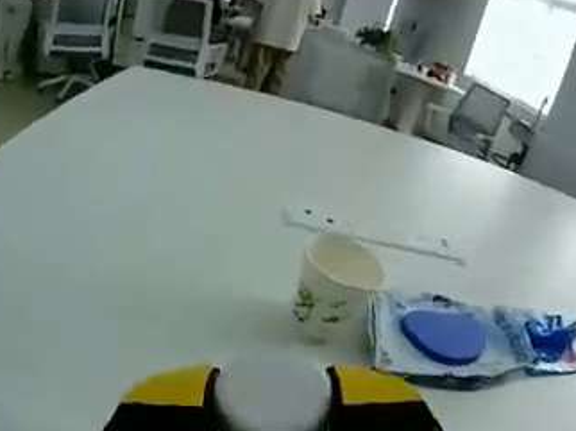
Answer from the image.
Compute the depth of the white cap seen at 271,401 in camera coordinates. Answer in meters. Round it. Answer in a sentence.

The camera is separated from the white cap seen at 271,401 by 0.09 meters.

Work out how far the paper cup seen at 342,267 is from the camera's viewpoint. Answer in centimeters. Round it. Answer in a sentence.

The distance from the camera to the paper cup seen at 342,267 is 33 centimeters.

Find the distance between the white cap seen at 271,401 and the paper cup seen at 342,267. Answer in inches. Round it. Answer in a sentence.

distance from the white cap seen at 271,401 to the paper cup seen at 342,267 is roughly 10 inches

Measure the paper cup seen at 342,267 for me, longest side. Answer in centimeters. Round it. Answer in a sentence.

Judging from the image, the paper cup seen at 342,267 is about 10 centimeters long.

